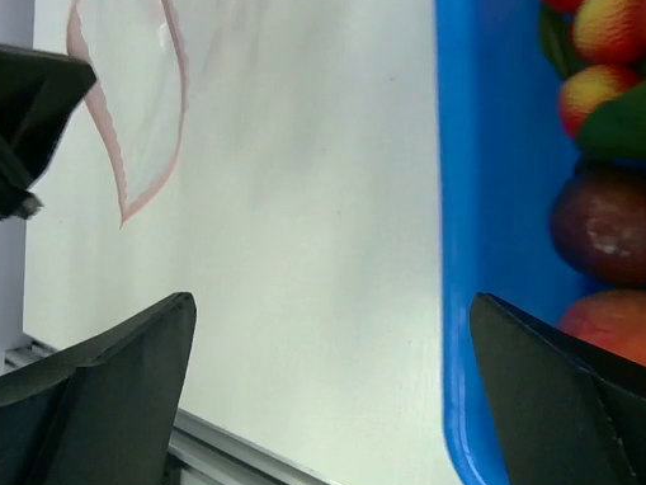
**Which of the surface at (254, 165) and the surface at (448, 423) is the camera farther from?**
The surface at (254, 165).

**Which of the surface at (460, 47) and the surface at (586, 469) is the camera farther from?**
The surface at (460, 47).

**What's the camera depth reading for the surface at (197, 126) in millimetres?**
483 mm.

